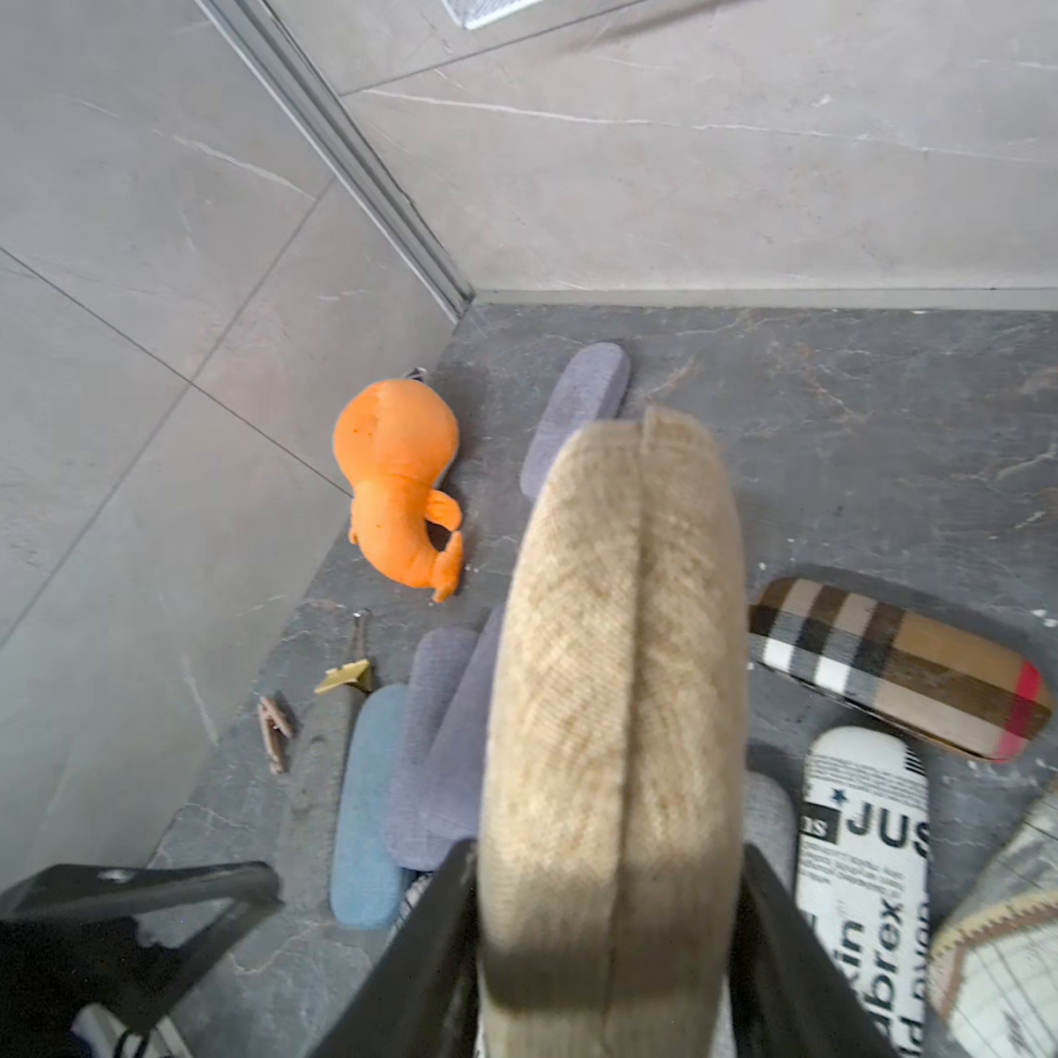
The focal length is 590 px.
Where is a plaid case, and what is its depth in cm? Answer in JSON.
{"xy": [929, 677], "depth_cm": 31.5}
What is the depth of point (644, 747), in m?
0.068
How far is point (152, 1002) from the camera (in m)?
0.207
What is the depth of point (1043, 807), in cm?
28.1
